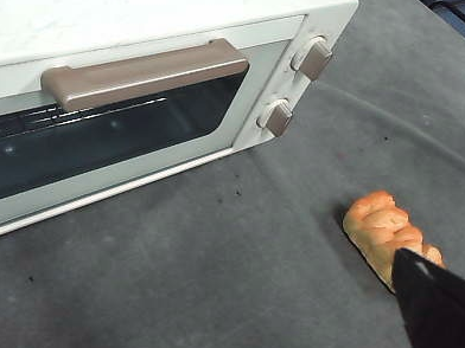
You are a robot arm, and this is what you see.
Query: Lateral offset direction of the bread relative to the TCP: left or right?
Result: right
